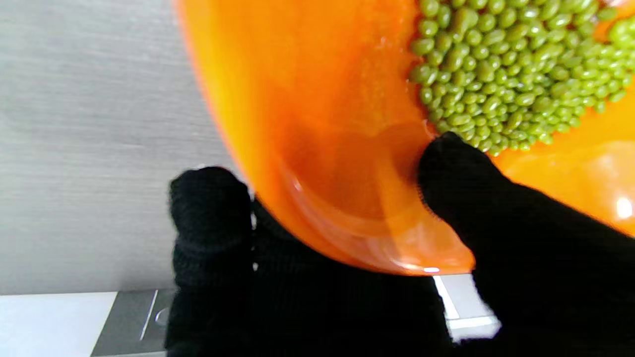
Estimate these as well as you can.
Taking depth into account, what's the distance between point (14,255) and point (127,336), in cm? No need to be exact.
13 centimetres

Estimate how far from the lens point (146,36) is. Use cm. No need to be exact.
8 centimetres

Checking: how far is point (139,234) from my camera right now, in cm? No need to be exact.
19 centimetres

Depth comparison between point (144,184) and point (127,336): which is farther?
point (127,336)

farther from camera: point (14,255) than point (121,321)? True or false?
false

